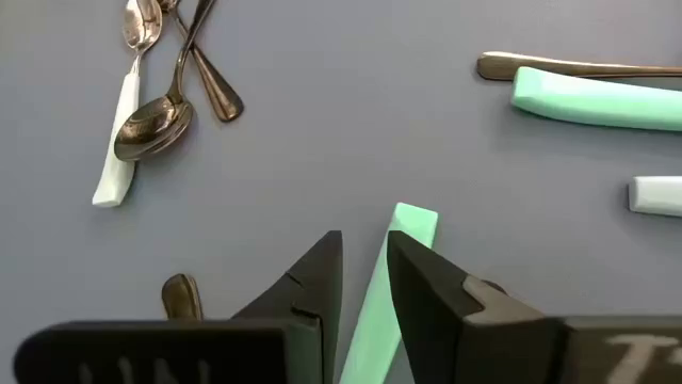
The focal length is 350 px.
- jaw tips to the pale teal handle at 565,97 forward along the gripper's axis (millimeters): 63
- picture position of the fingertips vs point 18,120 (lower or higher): lower
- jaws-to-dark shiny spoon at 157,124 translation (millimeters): 113 left; 24 up; 97 forward
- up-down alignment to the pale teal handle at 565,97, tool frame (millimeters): 41 up
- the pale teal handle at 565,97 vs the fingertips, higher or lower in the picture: higher
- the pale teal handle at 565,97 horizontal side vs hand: right
